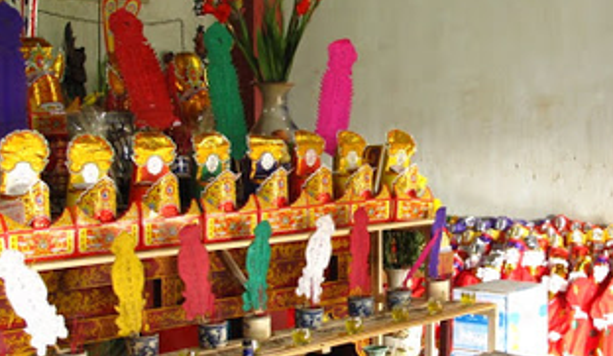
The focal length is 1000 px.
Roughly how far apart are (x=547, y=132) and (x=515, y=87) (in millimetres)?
445

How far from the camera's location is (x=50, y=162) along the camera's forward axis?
354 centimetres

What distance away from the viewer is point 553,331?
5.75m

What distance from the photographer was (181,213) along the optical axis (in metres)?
3.32

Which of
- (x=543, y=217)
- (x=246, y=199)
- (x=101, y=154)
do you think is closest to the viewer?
(x=101, y=154)

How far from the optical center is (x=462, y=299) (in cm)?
411

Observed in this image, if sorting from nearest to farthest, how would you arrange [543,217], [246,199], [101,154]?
[101,154] → [246,199] → [543,217]

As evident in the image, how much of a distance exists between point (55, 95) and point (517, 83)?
461 centimetres

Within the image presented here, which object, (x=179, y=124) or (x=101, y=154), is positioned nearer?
(x=101, y=154)

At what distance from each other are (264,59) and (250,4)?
2.15 meters

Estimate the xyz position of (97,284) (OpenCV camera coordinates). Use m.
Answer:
(-0.68, 0.34, 3.31)

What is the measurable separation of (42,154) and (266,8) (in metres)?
1.33

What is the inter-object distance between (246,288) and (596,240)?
3.54 m

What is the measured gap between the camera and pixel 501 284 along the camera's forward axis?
4.61m

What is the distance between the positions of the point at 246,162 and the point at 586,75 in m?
4.01

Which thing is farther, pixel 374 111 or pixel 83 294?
pixel 374 111

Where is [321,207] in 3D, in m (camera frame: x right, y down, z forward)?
(0.06, 0.11, 3.74)

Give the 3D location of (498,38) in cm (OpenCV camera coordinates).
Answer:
(146, -106, 755)

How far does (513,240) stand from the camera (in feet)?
20.4

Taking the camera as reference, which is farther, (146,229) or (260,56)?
(260,56)

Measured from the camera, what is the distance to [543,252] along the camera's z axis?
6021mm

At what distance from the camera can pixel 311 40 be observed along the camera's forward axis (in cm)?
923

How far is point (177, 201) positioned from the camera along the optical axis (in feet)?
10.8
